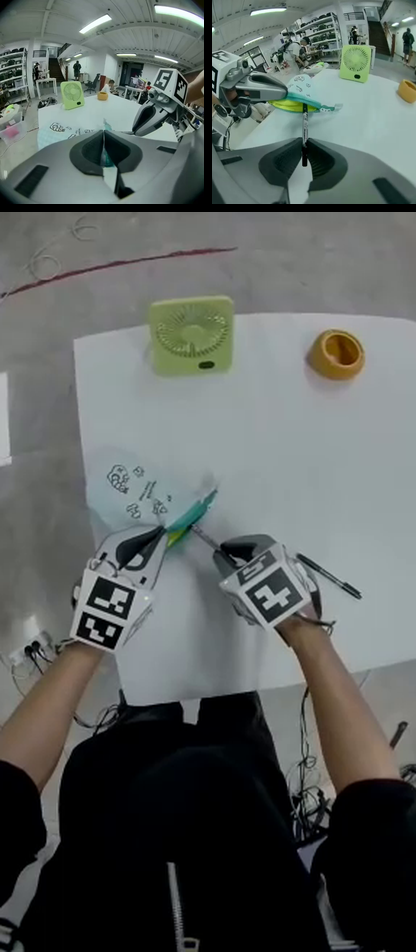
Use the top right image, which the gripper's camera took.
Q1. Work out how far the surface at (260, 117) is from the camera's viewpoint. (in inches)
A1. 48.2 inches

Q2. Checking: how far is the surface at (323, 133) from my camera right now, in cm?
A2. 16.5 centimeters

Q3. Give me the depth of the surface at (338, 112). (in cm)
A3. 19.9 centimeters

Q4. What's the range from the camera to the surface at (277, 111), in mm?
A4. 261 millimeters

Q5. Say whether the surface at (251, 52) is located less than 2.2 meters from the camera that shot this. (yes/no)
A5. No

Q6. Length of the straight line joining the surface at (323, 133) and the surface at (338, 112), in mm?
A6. 74 millimeters

